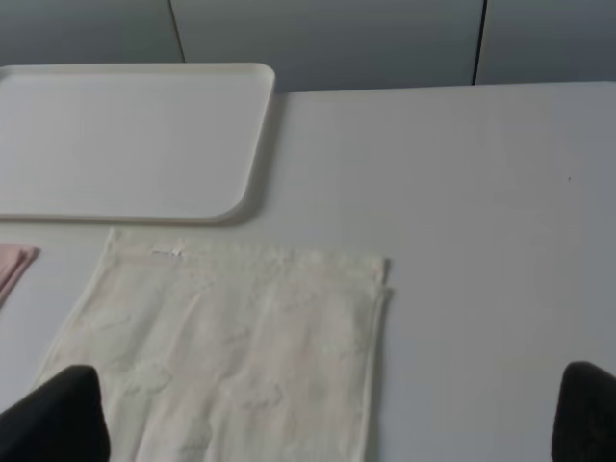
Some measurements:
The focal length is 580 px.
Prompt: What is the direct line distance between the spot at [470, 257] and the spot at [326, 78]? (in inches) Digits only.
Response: 14.0

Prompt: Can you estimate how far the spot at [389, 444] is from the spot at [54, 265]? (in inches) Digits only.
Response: 12.9

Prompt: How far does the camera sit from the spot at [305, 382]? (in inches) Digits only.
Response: 16.2

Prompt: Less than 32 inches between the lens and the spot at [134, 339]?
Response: yep

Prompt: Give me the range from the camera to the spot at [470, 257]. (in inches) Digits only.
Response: 19.0

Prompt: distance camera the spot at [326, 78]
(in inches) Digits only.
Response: 29.1

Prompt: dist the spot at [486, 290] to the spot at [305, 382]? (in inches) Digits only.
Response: 6.4

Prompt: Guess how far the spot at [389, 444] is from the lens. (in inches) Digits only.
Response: 14.9

